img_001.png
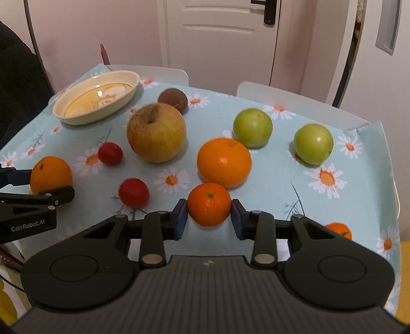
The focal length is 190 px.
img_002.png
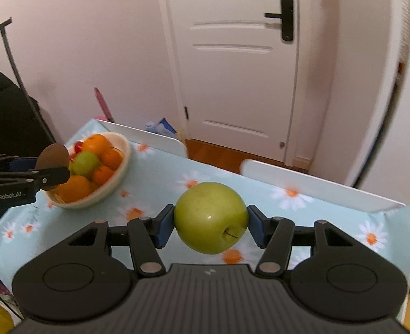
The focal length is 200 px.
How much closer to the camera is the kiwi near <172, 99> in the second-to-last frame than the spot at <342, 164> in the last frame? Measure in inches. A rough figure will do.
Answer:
3 inches.
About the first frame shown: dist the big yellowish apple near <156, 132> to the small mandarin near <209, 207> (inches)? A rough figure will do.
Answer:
4 inches.
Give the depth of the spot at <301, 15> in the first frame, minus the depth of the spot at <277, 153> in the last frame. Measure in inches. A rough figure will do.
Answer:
-24 inches.
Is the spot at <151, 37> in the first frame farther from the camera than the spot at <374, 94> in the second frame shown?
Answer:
Yep.
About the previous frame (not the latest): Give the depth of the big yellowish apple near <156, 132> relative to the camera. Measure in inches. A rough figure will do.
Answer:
8 inches.
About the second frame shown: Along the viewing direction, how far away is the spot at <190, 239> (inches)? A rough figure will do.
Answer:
5 inches.
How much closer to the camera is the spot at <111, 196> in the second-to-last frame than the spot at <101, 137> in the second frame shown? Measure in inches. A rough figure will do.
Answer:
6 inches.
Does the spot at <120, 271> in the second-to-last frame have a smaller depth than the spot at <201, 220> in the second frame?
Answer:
Yep.
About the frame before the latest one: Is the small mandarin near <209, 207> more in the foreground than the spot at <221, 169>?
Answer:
Yep.
